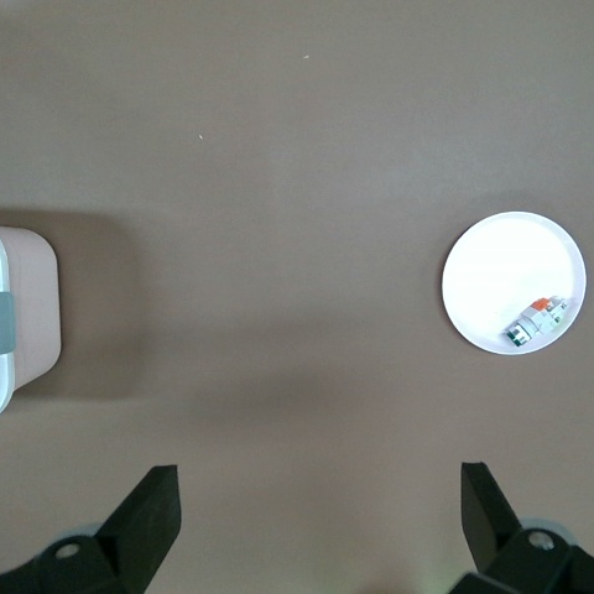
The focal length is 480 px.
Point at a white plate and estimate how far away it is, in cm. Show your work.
Position in the image: (515, 259)
Opposite edges: (443, 283), (585, 283)
Size in the image = 585 - 443 = 142 px
True size ≈ 18.3 cm
Distance = focal length · true size / size in the image = 480 · 18.3 / 142 = 61.9 cm
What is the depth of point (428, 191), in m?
0.617
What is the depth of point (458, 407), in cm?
65.3
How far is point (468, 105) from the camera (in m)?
0.602
